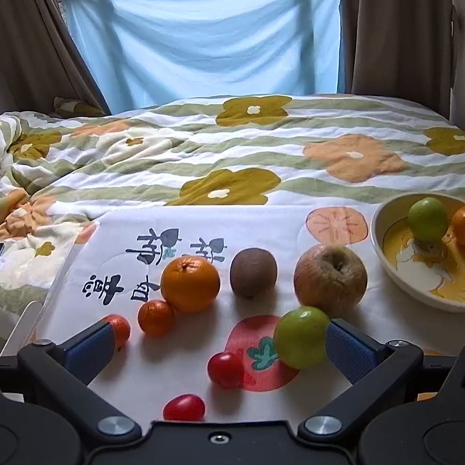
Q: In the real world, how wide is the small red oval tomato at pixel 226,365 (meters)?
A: 0.030 m.
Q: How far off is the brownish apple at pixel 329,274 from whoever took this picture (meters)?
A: 0.295 m.
